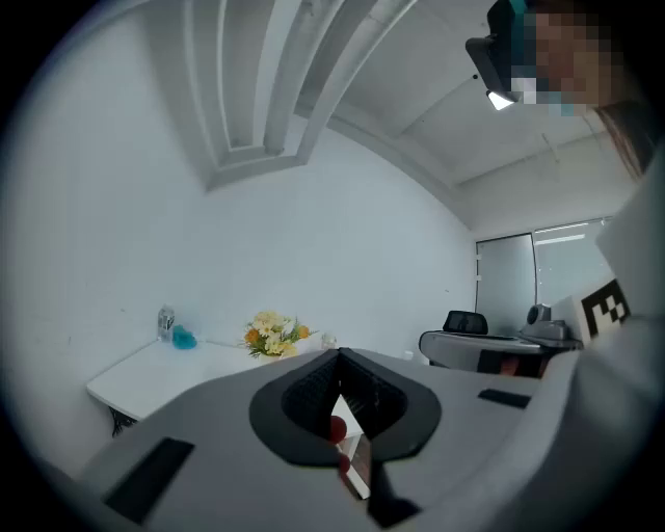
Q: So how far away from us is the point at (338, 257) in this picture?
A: approximately 1.03 m
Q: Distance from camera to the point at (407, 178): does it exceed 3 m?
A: no
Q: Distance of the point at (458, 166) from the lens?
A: approximately 1.92 m
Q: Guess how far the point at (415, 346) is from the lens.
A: approximately 1.29 m
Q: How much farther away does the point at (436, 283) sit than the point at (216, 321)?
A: approximately 0.78 m
